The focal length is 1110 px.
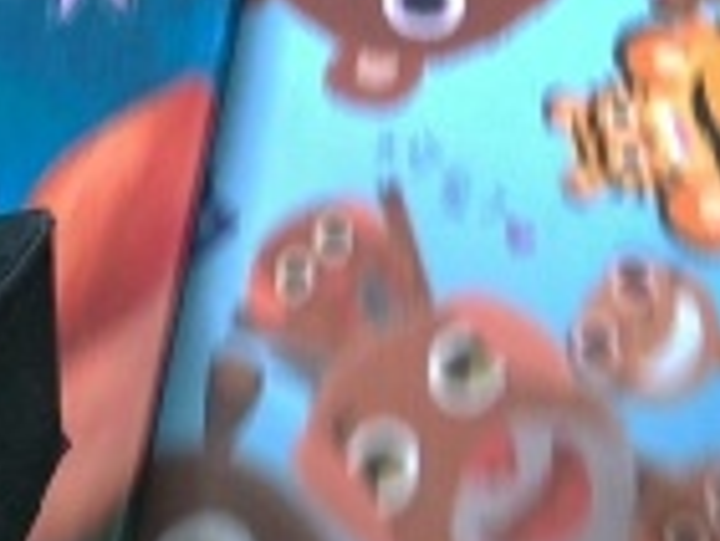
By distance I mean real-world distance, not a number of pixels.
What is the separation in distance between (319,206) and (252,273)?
1.2cm

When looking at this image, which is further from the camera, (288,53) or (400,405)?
(288,53)

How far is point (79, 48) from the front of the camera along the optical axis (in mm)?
141

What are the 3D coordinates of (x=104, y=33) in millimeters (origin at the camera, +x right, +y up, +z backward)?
(-34, 31, -142)

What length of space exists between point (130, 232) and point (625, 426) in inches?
2.35

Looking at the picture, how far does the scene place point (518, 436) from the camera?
12.4 cm

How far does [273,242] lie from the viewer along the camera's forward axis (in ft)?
0.445

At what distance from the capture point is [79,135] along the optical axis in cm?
13.5

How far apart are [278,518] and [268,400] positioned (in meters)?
0.013

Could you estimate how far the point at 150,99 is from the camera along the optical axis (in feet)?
0.450

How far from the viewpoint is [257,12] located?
0.501 feet

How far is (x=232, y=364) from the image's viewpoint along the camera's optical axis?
0.129m

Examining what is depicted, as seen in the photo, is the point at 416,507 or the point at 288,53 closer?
the point at 416,507

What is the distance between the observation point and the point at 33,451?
0.085m

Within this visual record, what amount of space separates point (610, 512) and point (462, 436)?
17mm

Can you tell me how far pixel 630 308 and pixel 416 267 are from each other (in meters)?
0.025

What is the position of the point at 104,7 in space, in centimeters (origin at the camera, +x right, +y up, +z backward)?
(-3.4, 3.5, -14.4)

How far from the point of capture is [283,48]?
0.491 ft

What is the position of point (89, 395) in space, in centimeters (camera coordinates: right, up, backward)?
(-2.9, -1.3, -11.9)

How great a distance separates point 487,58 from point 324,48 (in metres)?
0.022
